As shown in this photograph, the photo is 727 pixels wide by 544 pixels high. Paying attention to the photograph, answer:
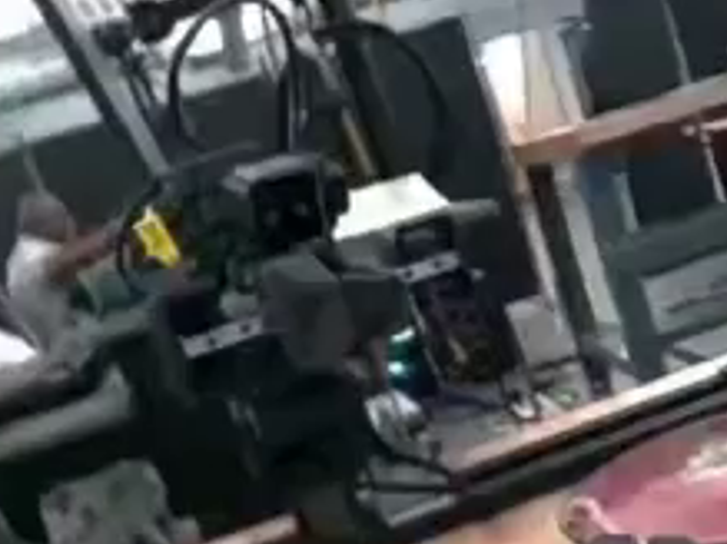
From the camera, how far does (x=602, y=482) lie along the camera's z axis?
0.669m

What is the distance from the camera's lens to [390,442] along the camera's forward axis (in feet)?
2.645

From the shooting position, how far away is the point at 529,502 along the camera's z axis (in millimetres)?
740

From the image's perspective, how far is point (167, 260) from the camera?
2.232ft

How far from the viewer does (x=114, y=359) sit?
1.241 m

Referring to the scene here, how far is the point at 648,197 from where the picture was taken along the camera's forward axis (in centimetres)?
269.6

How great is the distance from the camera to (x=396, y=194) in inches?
26.88

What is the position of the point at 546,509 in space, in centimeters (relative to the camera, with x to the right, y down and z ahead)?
(12.6, 16.3, 72.2)

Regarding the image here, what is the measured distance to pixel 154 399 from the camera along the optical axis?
1.211m

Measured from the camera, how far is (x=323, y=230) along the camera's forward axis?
2.097ft
